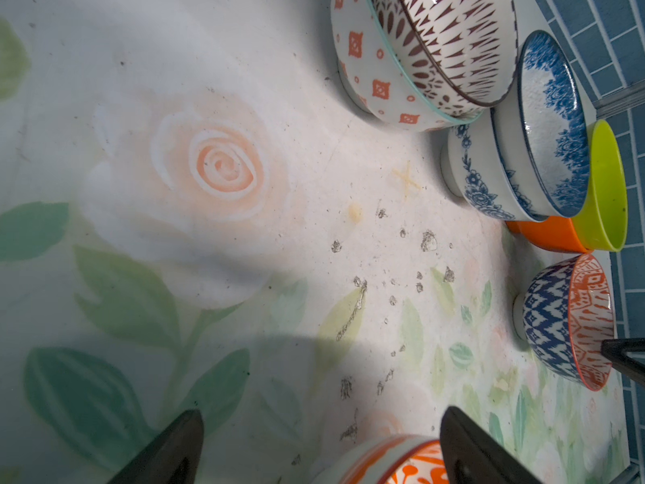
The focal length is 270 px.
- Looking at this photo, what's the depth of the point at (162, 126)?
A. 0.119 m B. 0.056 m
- A
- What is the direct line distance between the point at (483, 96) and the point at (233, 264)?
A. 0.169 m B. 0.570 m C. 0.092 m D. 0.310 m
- A
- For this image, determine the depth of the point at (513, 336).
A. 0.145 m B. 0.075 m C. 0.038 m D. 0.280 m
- D
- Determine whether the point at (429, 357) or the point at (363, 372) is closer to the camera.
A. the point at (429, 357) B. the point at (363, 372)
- B
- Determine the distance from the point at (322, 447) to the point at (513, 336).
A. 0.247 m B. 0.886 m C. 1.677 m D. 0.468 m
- A
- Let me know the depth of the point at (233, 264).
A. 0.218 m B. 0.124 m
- B
